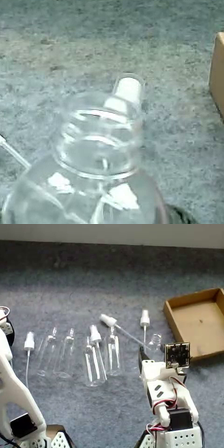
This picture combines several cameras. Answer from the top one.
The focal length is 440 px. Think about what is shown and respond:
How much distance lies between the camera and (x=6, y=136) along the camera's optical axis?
242mm

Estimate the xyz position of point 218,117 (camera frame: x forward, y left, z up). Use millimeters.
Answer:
(252, -60, -3)

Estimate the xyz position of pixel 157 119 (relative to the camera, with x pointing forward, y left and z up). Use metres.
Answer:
(0.251, -0.026, -0.004)

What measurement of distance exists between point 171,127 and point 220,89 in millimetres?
33

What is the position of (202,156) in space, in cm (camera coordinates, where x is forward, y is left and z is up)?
(23.4, -4.7, -2.3)

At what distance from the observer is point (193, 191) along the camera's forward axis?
0.720 ft

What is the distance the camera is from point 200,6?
321 mm

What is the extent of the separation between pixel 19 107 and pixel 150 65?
0.086m

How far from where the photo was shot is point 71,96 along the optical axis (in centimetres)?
26.3

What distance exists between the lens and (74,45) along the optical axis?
295 millimetres

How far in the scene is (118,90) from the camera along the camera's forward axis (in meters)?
0.246

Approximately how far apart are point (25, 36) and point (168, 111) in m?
0.114

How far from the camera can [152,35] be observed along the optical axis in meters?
0.300

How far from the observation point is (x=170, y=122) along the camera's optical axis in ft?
0.819

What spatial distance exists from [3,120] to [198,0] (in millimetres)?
169

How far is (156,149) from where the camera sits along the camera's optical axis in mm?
237
